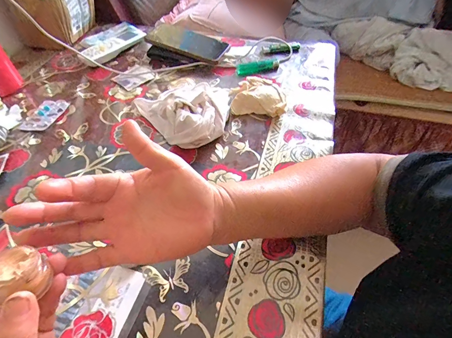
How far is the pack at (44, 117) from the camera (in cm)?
49.7
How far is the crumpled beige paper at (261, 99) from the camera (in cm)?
50.1
